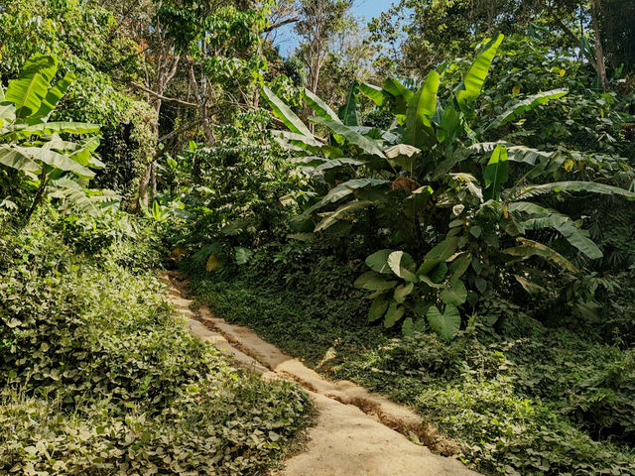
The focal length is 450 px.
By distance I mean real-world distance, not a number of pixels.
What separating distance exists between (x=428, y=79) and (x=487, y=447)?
472 cm

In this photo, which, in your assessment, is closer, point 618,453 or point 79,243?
point 618,453

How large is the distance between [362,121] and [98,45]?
21.0 ft

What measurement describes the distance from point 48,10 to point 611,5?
1150cm

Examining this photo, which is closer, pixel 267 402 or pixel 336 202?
pixel 267 402

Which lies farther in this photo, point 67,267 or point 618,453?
point 67,267

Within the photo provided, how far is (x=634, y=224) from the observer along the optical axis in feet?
26.1

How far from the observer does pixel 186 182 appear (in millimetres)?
12641

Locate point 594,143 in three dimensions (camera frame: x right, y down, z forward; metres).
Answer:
(5.12, -1.75, 8.27)

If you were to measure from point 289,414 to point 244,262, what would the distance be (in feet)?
16.8

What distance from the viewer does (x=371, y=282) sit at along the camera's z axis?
20.5ft

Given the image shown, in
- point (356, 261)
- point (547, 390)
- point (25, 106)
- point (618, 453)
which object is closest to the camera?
point (618, 453)

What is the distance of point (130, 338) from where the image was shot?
13.8 ft

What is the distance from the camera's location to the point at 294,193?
8.76 metres

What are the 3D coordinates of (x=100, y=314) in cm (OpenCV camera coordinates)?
(-213, 76, 439)

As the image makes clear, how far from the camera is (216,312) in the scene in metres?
7.34

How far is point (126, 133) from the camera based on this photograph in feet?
38.4

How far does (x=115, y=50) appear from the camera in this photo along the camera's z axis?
11461 mm

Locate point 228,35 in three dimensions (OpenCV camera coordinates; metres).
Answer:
(-2.17, -4.97, 10.95)

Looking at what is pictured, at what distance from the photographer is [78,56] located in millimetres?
9086

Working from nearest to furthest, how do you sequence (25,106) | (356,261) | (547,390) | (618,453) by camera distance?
(618,453) → (547,390) → (25,106) → (356,261)

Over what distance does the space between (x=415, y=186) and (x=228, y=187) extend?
4968 millimetres

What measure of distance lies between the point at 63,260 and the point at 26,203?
42.8 inches
